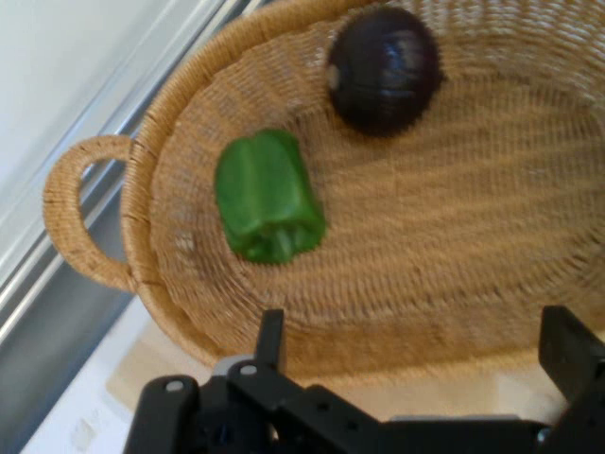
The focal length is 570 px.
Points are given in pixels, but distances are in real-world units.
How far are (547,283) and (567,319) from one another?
21.3 cm

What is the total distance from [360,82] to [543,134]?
0.426ft

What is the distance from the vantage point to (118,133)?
1.712ft

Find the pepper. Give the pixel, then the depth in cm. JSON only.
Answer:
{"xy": [269, 198], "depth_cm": 35.4}

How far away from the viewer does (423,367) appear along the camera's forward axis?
301 millimetres

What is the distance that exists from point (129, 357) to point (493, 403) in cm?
26.8

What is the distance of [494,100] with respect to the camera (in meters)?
0.40

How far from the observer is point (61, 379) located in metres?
0.46

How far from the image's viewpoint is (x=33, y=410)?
1.512 ft

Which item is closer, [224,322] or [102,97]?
[224,322]

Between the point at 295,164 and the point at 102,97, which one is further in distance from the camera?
the point at 102,97

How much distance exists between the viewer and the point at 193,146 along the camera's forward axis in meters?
0.42

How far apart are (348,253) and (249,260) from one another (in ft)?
0.23

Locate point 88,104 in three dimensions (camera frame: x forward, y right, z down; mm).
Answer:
(538, -201, -114)

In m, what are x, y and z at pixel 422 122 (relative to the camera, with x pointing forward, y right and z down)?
(0.408, 0.085, -0.074)

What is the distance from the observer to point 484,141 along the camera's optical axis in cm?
39.2

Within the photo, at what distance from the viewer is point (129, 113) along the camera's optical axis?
525mm

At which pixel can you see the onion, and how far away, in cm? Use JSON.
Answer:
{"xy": [383, 68], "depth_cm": 35.0}

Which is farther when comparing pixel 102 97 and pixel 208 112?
pixel 102 97
